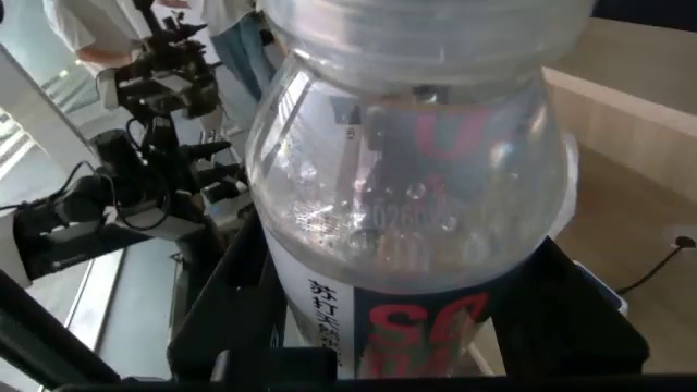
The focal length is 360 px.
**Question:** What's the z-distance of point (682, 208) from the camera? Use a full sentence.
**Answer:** Seen from the camera, point (682, 208) lies at a depth of 24.5 in.

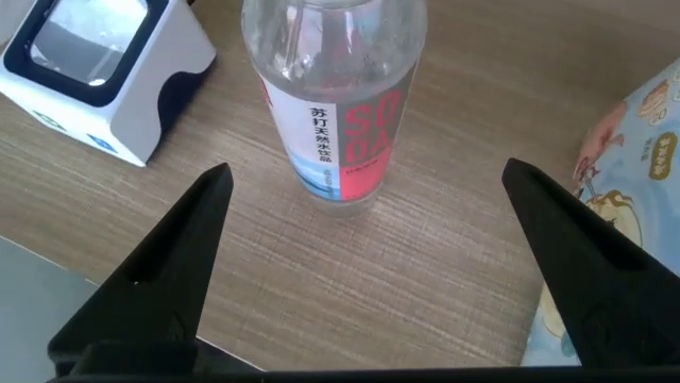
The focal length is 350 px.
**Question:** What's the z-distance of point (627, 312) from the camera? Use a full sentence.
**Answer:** Seen from the camera, point (627, 312) lies at a depth of 2.7 in.

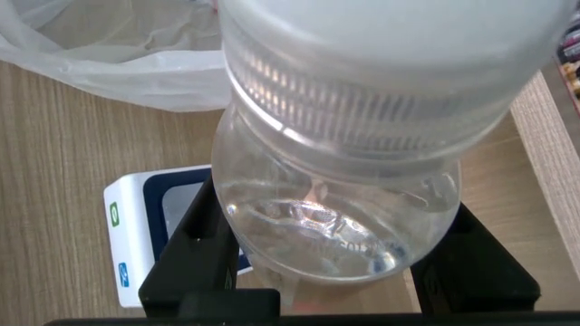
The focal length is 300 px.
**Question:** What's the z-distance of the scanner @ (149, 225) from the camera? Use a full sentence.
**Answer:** Seen from the camera, the scanner @ (149, 225) lies at a depth of 8.3 in.

